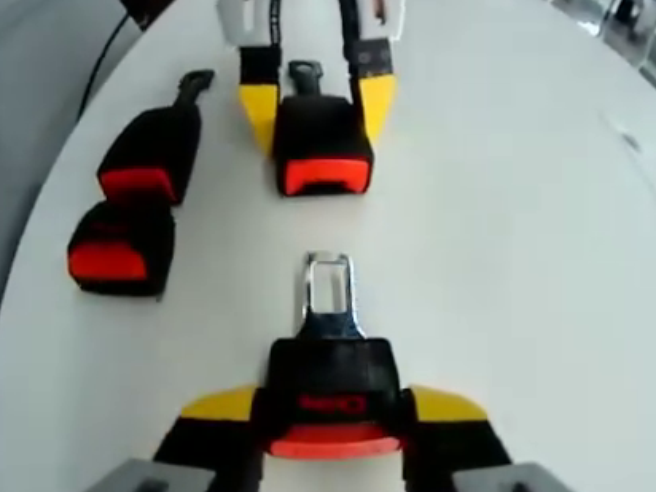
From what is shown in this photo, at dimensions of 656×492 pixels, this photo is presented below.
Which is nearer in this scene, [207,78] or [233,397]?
[233,397]

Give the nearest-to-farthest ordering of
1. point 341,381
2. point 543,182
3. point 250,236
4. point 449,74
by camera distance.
point 341,381
point 250,236
point 543,182
point 449,74

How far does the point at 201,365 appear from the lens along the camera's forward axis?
0.134 meters

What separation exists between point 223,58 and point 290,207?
0.203 meters

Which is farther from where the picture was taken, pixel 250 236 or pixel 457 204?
pixel 457 204

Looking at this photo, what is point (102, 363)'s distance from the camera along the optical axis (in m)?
0.127

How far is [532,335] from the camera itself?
5.98 inches

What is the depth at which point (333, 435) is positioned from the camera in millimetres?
103

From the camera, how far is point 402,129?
0.756 ft

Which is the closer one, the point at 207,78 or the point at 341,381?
the point at 341,381

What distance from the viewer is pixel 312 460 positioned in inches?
4.60

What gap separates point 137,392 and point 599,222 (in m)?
0.322

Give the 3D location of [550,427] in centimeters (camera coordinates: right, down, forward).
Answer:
(11.3, 9.2, 12.5)

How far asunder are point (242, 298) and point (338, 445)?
0.080 metres

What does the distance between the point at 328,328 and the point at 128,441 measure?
105 millimetres

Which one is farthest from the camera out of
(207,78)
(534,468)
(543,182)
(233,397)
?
(207,78)

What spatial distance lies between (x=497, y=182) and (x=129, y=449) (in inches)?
10.41

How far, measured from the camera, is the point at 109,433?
110mm

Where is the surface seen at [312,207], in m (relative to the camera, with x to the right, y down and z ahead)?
(-0.008, -0.021, 0.185)

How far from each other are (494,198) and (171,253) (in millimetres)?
196

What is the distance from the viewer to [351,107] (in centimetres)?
19.2

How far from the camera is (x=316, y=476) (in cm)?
11.3

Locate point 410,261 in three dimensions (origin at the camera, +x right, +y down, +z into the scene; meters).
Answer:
(0.042, 0.008, 0.171)
